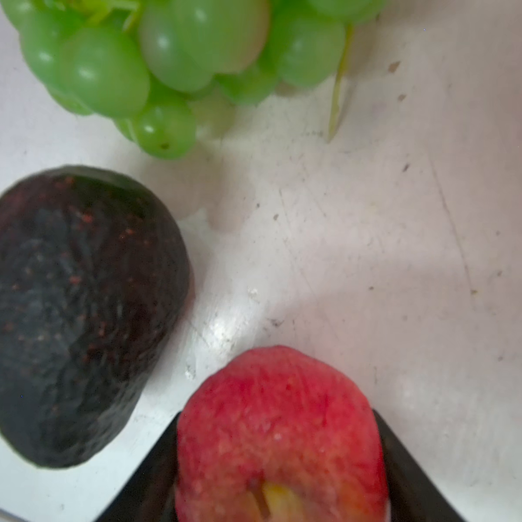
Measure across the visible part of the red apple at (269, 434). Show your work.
Actual size ≈ 5.3 cm
Edges: (177, 434), (378, 434)
Size in pixels = 378 - 177 = 201 px
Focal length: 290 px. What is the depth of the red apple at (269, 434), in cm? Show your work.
Distance = focal length × actual size / size in pixels = 290 × 5.3 / 201 = 7.6 cm
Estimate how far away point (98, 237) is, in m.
0.070
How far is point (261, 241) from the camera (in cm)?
10.9
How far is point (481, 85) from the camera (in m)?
0.091
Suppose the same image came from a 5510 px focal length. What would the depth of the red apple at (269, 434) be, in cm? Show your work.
Distance = focal length × actual size / size in pixels = 5510 × 5.3 / 201 = 145.3 cm
